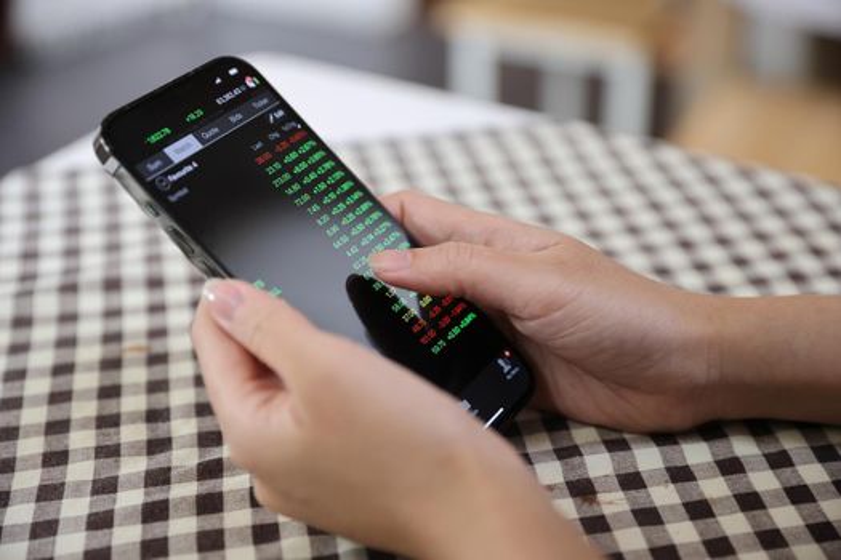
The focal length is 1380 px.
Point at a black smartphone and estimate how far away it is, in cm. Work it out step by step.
Position in the image: (297, 226)
Endpoints: (133, 101), (521, 405)
Apparent size = √((521 - 133)² + (405 - 101)²) = 493 px
Real size ≈ 14.2 cm
Distance from the camera = focal length · real size / apparent size = 1380 · 14.2 / 493 = 39.7 cm
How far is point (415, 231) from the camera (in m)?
0.433
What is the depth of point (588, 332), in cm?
39.5
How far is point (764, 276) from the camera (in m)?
0.478
